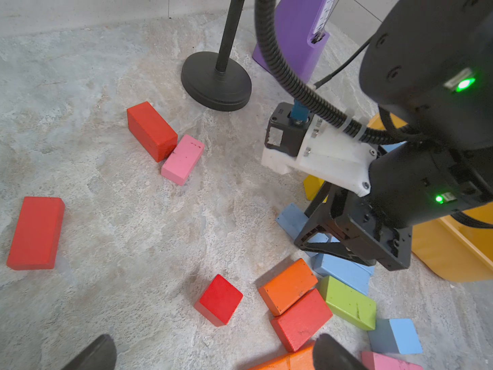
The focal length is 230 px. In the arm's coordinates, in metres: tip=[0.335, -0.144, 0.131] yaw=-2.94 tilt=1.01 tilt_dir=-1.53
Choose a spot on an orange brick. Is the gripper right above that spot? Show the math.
Orange brick: pixel (294, 282)
Going straight down, the gripper lands at: (184, 345)
Offset right in the image ~ 0.104 m
Offset up in the image ~ 0.051 m
Image right, in the arm's axes = (cos(yaw), sin(yaw)) = (cos(-2.94), sin(-2.94)) = (-0.980, -0.200)
Image up, in the arm's axes = (-sin(yaw), cos(yaw)) = (0.200, -0.980)
Move = offset right * image right + offset up * image up = 0.104 * (-0.980, -0.200) + 0.051 * (0.200, -0.980) = (-0.092, -0.071) m
Target = tip + move = (0.335, -0.144) + (-0.092, -0.071) = (0.243, -0.215) m
Distance to move = sqrt((-0.092)**2 + (-0.071)**2) = 0.116 m
Lined up (within 0.02 m)? 0.116 >= 0.02, so no
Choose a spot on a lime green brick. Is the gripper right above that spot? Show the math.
Lime green brick: pixel (348, 302)
Going straight down, the gripper lands at: (184, 345)
Offset right in the image ~ 0.164 m
Offset up in the image ~ 0.036 m
Image right, in the arm's axes = (cos(yaw), sin(yaw)) = (cos(-2.94), sin(-2.94)) = (-0.980, -0.200)
Image up, in the arm's axes = (-sin(yaw), cos(yaw)) = (0.200, -0.980)
Move = offset right * image right + offset up * image up = 0.164 * (-0.980, -0.200) + 0.036 * (0.200, -0.980) = (-0.154, -0.068) m
Target = tip + move = (0.335, -0.144) + (-0.154, -0.068) = (0.181, -0.212) m
Distance to move = sqrt((-0.154)**2 + (-0.068)**2) = 0.168 m
Lined up (within 0.02 m)? 0.168 >= 0.02, so no
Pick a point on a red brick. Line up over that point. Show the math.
Red brick: pixel (154, 133)
Going straight down, the gripper lands at: (184, 345)
Offset right in the image ~ -0.049 m
Offset up in the image ~ 0.190 m
Image right, in the arm's axes = (cos(yaw), sin(yaw)) = (cos(-2.94), sin(-2.94)) = (-0.980, -0.200)
Image up, in the arm's axes = (-sin(yaw), cos(yaw)) = (0.200, -0.980)
Move = offset right * image right + offset up * image up = -0.049 * (-0.980, -0.200) + 0.190 * (0.200, -0.980) = (0.086, -0.176) m
Target = tip + move = (0.335, -0.144) + (0.086, -0.176) = (0.421, -0.320) m
Distance to move = sqrt(0.086**2 + (-0.176)**2) = 0.196 m
Lined up before the move (within 0.02 m)? 0.196 >= 0.02, so no
